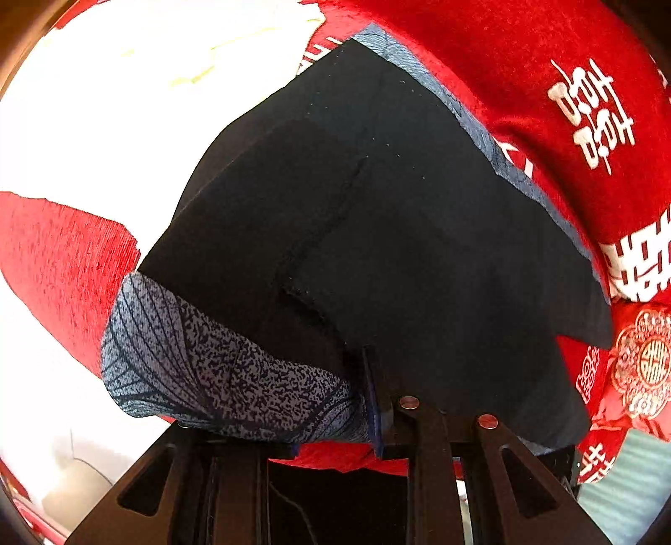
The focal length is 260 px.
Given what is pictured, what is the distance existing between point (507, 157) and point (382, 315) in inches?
12.60

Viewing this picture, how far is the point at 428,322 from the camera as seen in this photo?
6.28 inches

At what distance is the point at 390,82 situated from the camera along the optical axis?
7.24 inches

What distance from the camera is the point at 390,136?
0.572 ft

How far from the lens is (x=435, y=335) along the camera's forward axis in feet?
0.530

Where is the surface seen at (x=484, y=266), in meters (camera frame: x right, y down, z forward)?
(0.128, -0.021, 0.201)

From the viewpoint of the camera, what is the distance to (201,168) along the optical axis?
132 millimetres

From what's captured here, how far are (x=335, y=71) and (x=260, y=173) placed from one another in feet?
0.473

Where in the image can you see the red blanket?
(545, 105)

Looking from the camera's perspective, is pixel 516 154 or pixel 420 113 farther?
pixel 516 154

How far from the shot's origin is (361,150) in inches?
6.32

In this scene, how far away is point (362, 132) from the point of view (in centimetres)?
16.3

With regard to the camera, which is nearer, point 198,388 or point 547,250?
point 198,388

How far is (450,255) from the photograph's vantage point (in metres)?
0.181

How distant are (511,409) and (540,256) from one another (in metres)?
0.191

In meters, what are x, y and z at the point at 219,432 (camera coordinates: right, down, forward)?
(-0.034, 0.041, 0.061)

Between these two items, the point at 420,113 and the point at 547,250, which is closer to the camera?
the point at 420,113

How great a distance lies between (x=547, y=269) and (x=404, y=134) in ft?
0.818

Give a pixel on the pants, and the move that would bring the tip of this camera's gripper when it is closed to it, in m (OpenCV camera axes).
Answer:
[377, 218], offset (0.025, -0.078, 0.023)
